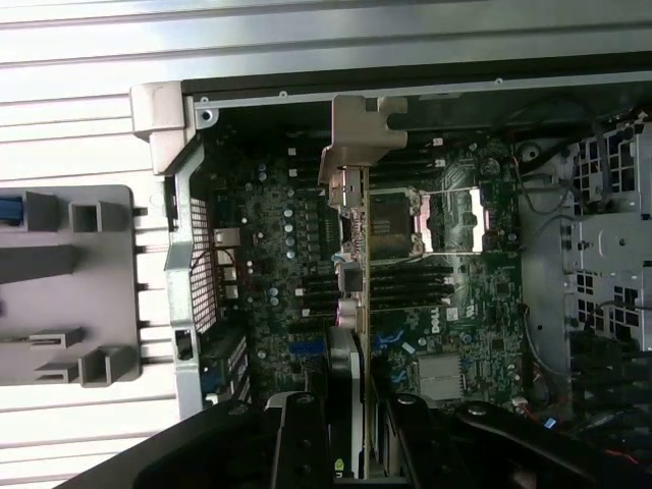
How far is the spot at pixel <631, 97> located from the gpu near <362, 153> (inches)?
About 11.9 in
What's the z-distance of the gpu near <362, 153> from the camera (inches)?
About 5.3 in
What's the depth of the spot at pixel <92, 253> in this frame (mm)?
About 418 mm
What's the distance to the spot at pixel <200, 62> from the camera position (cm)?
About 41.5 cm
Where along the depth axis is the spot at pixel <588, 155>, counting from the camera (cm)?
About 39.0 cm
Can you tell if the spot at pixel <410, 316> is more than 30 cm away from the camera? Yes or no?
Yes
